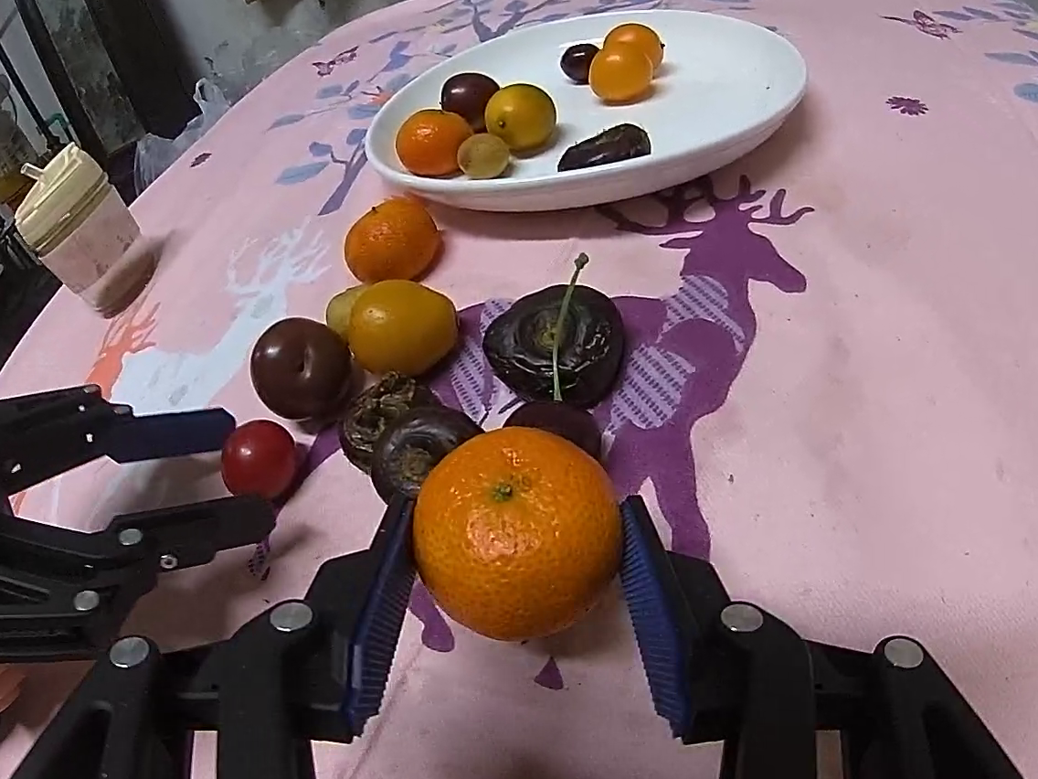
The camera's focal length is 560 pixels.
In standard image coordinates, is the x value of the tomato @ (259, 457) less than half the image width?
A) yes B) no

A)

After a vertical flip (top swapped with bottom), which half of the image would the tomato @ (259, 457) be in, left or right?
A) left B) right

A)

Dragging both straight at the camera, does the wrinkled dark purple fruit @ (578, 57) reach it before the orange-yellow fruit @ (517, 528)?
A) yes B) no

B)

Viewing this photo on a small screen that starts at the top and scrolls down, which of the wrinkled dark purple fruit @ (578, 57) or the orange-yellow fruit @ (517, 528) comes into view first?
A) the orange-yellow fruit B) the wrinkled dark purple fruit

B)

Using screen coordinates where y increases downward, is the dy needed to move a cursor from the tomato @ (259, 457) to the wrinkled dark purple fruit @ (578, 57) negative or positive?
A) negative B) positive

A)

